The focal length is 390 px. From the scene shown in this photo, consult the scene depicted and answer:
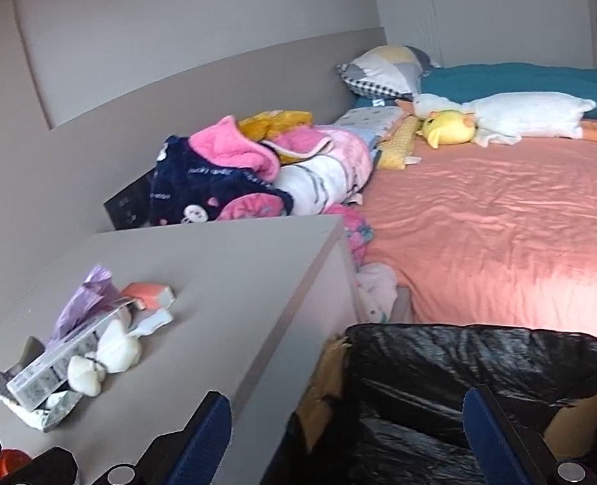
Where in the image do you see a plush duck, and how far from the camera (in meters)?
(449, 128), 1.321 meters

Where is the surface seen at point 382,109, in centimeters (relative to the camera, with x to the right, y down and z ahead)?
(35.0, -59.3, 162.3)

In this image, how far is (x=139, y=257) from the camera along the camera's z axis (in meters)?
0.505

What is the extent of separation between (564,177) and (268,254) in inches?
39.99

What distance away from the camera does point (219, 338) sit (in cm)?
31.4

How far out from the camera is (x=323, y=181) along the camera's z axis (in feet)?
2.875

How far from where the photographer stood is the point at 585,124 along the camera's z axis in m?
1.193

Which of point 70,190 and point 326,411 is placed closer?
point 326,411

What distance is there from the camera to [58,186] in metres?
0.596

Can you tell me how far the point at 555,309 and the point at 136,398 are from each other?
29.91 inches

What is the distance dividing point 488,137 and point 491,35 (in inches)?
62.47

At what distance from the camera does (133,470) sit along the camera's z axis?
0.075m

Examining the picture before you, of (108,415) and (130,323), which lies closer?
(108,415)

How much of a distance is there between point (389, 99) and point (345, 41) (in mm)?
409

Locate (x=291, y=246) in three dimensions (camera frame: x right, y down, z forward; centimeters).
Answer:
(-0.8, 0.4, 41.0)

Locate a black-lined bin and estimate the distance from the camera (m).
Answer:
(481, 358), 0.347 m

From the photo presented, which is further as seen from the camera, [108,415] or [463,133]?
[463,133]

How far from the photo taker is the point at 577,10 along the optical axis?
1.864 m

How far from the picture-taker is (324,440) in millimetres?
367
